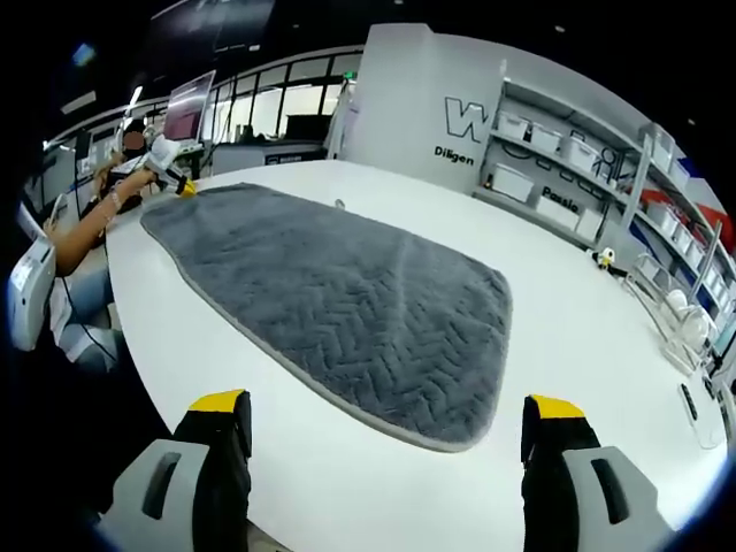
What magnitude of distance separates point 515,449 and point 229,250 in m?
0.39

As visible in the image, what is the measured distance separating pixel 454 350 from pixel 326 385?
12.0cm

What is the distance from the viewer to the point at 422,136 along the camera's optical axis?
237.2 centimetres

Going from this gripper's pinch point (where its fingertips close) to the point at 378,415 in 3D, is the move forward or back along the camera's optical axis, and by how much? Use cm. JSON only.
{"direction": "forward", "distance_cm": 2.8}

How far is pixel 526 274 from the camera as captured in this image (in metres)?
0.42

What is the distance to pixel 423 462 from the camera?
0.13 meters

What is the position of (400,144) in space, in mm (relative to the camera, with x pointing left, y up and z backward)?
(-222, 1667, -2494)

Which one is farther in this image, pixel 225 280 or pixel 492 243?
pixel 492 243

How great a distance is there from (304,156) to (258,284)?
268.9cm

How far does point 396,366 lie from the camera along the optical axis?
0.626 ft

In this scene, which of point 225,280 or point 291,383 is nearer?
point 291,383

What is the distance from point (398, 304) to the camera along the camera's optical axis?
0.842ft

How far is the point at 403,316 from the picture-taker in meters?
0.24

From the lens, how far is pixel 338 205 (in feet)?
1.68

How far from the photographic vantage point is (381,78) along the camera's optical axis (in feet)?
6.83

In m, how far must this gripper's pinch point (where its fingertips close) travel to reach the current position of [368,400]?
0.05

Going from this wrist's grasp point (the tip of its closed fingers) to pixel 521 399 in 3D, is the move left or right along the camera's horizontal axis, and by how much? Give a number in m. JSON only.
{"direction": "right", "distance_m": 0.119}

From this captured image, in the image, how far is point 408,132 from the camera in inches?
94.25

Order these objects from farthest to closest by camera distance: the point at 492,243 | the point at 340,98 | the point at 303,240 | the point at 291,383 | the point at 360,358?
the point at 340,98 → the point at 492,243 → the point at 303,240 → the point at 360,358 → the point at 291,383

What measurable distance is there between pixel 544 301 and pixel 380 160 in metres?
2.79

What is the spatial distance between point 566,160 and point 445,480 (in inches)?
91.11

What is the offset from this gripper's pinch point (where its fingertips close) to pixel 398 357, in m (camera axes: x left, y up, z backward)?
(-0.003, -0.003, -0.071)

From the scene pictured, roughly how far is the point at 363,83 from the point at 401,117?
2.210 ft

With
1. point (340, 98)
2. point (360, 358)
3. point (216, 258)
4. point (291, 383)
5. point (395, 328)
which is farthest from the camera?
point (340, 98)

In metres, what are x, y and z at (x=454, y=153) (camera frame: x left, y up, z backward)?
(-0.814, 1.490, -2.343)

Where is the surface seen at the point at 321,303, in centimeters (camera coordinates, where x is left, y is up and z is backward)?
(6.0, -1.6, -23.7)

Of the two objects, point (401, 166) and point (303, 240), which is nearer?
point (303, 240)
